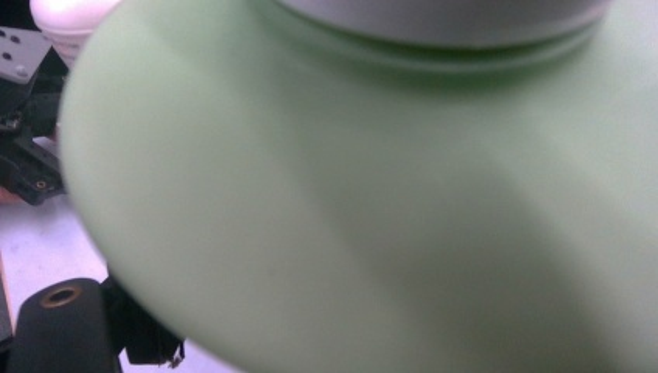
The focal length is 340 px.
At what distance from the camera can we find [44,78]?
0.284 metres

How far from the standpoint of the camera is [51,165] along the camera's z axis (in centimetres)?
25.1

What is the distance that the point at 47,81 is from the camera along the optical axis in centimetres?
28.6

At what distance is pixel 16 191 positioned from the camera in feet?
0.798

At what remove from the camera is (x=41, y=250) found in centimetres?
27.0

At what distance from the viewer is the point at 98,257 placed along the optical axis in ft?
0.884

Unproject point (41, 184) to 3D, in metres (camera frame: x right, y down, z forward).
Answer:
(-0.210, -0.001, 0.244)

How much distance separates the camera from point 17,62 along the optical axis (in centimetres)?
25.9

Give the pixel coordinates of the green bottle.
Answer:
[388,216]

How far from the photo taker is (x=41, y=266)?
263 millimetres
